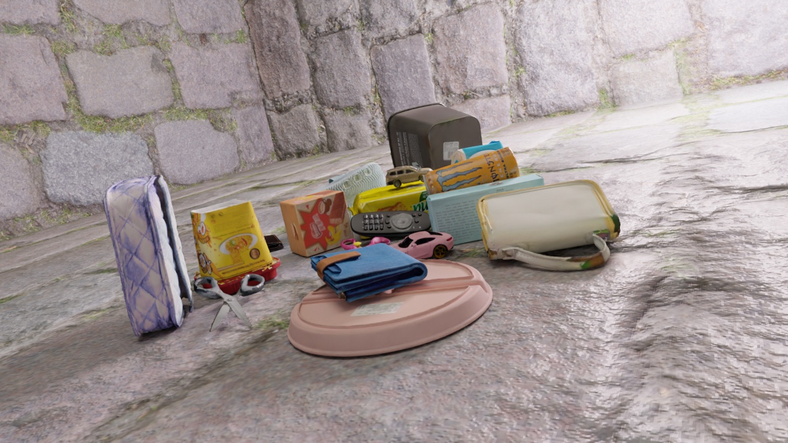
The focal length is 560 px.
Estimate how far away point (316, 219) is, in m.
0.946
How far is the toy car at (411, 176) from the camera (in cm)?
105.0
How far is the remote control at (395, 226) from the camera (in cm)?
95.4
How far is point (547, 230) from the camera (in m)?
0.677
